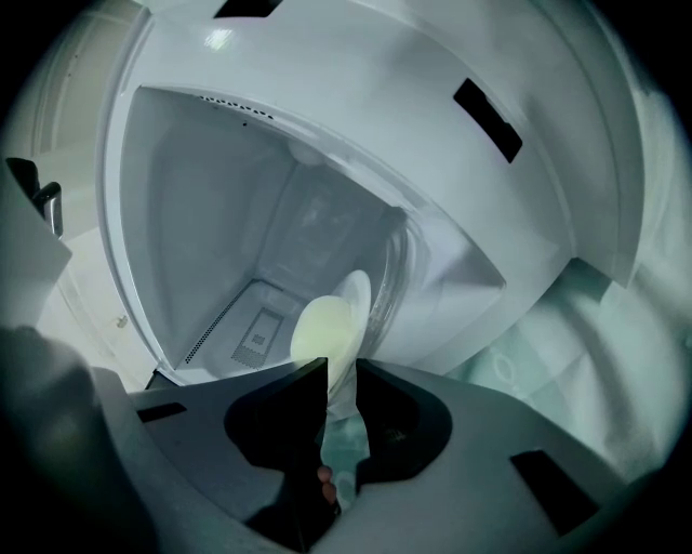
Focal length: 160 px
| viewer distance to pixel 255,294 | 35 cm |
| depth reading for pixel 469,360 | 9 cm |
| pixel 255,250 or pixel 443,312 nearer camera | pixel 443,312 |
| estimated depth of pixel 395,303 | 11 cm |
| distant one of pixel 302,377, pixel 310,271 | pixel 310,271 |
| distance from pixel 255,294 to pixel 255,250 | 10 cm |
